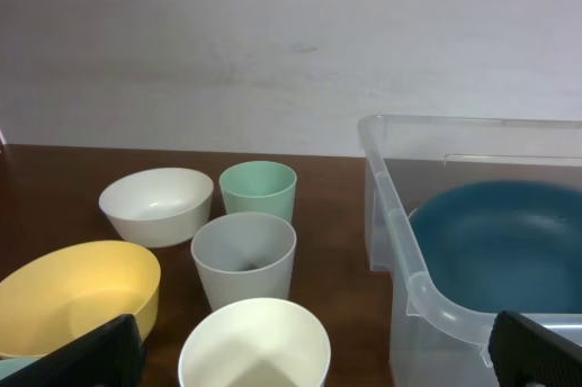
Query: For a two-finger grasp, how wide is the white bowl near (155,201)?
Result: 112 millimetres
